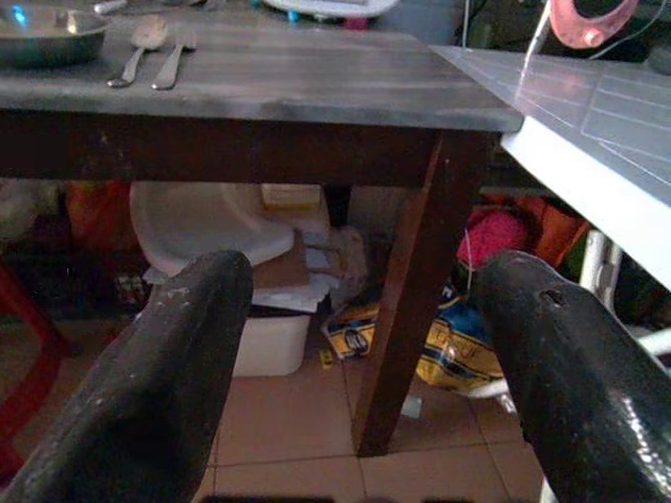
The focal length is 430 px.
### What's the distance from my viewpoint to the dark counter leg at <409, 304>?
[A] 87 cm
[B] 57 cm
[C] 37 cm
B

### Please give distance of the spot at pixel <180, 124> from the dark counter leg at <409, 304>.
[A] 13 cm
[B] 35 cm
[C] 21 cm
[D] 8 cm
B

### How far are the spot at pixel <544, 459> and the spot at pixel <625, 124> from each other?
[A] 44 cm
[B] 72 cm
A

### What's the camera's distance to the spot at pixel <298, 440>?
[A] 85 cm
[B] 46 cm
A

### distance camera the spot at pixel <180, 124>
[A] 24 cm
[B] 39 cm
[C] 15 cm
B

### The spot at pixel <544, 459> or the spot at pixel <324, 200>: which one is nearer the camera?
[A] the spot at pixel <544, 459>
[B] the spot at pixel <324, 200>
A

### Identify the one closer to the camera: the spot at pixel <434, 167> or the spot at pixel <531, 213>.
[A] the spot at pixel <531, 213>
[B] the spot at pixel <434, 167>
B

